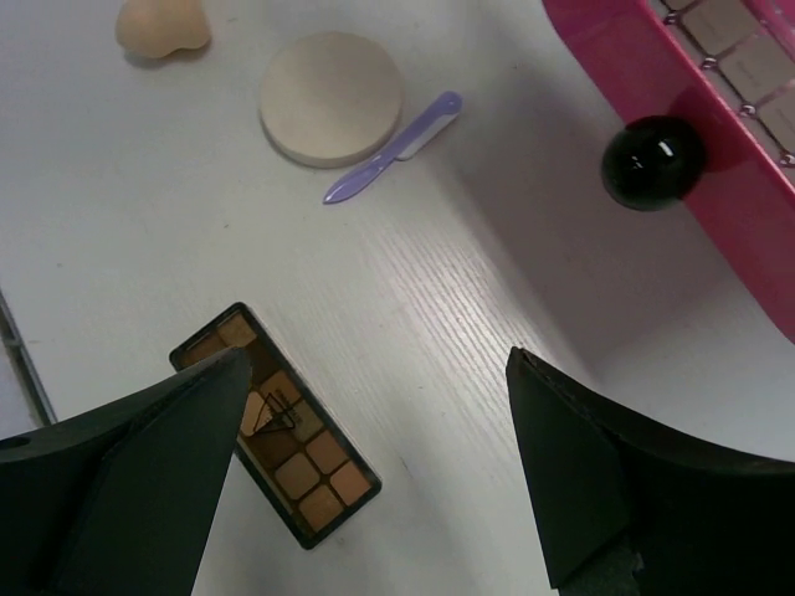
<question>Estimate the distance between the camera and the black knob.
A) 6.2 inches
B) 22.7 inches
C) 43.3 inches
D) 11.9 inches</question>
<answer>A)</answer>
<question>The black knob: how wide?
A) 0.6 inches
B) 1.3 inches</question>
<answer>B)</answer>
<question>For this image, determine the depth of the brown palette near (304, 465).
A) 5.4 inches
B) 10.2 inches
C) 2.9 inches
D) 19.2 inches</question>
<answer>B)</answer>
